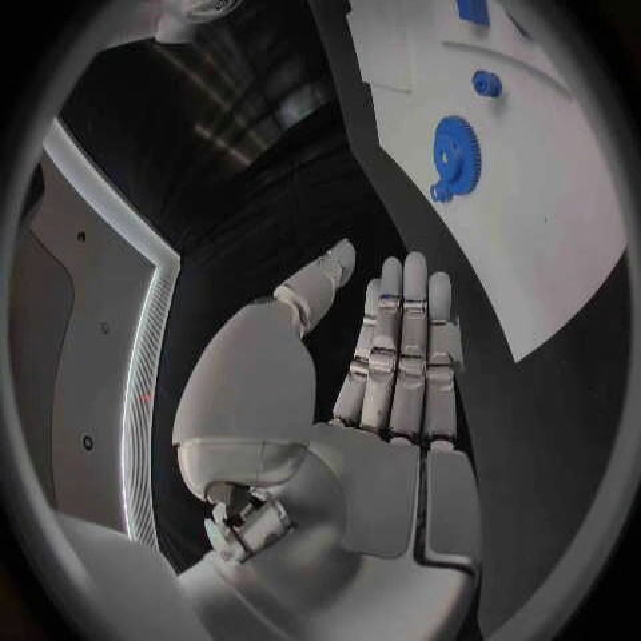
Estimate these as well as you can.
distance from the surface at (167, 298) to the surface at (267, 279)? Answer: approximately 1.135 meters
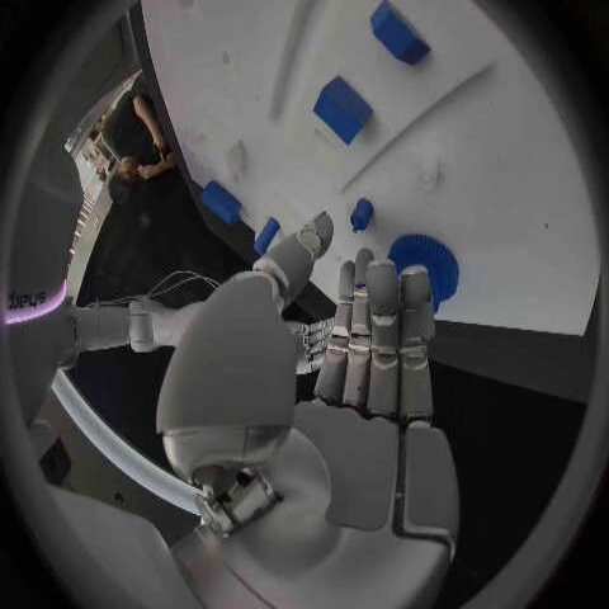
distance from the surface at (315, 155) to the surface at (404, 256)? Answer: approximately 0.089 meters
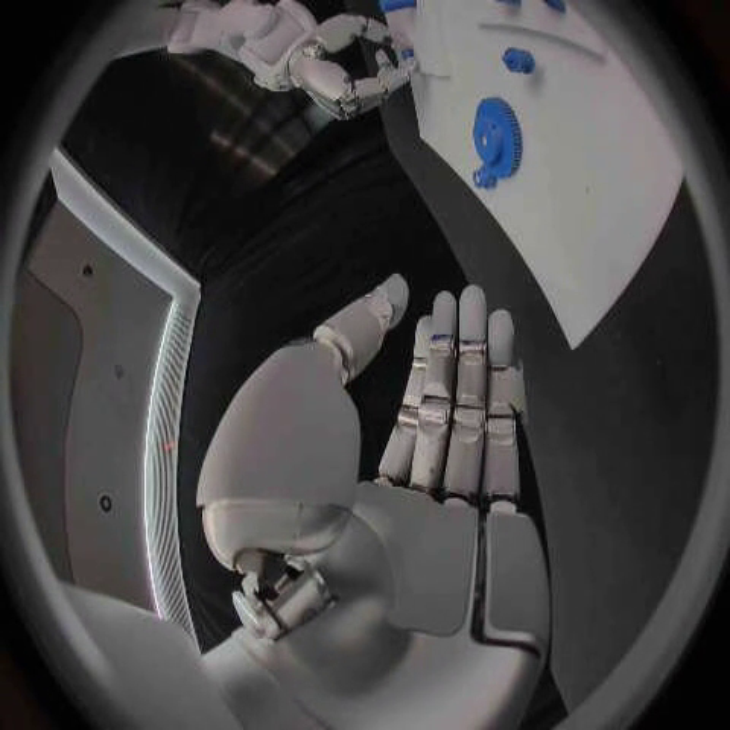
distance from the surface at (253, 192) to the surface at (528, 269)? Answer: approximately 1.443 meters
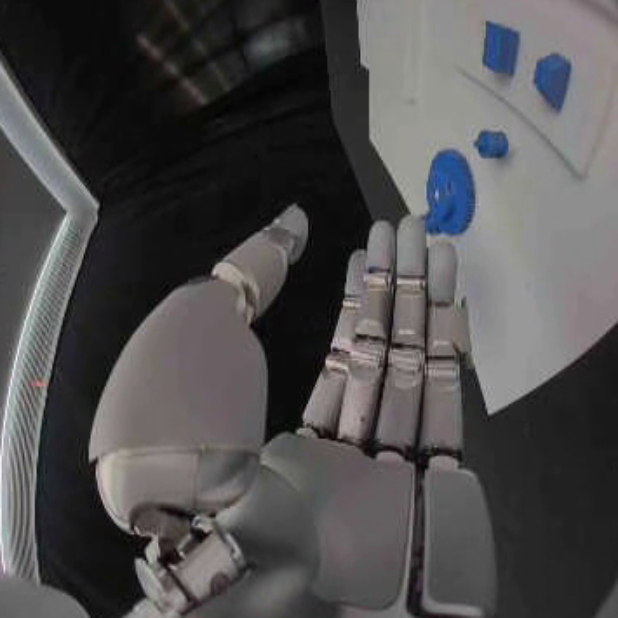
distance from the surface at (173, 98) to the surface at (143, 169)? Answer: approximately 0.484 meters
